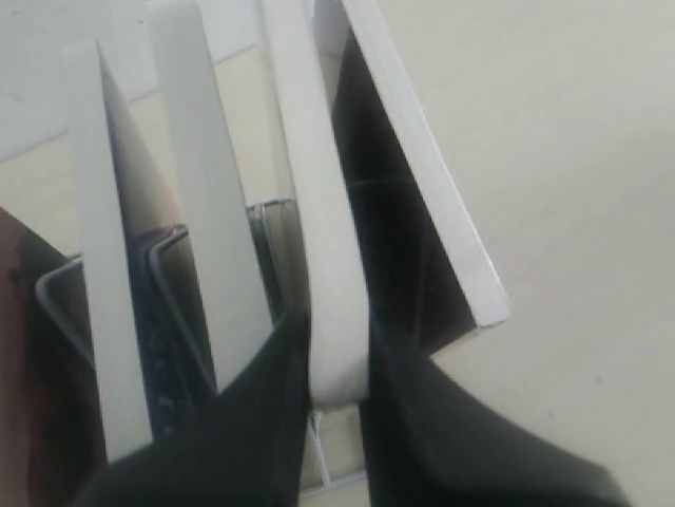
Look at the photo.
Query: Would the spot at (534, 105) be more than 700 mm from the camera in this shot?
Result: Nope
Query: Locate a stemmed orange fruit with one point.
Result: I can't find the stemmed orange fruit in this picture.
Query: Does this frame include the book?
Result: Yep
